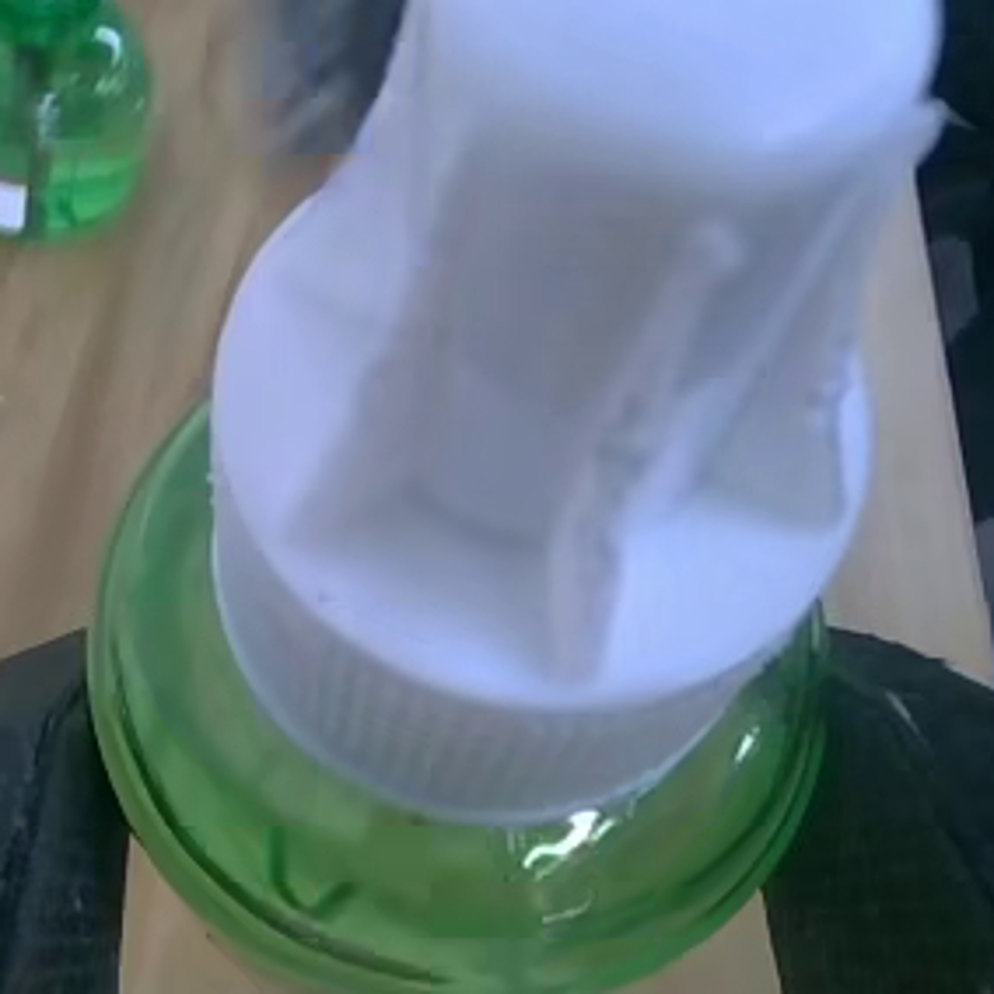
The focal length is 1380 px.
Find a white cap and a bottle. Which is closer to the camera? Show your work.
White cap: pixel (540, 421), depth ≈ 5.5 cm
Bottle: pixel (26, 57), depth ≈ 22.8 cm
Comparison: 5.5 < 22.8
Answer: white cap
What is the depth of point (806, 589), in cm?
6.2
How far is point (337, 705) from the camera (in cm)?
6.5
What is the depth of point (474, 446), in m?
0.057
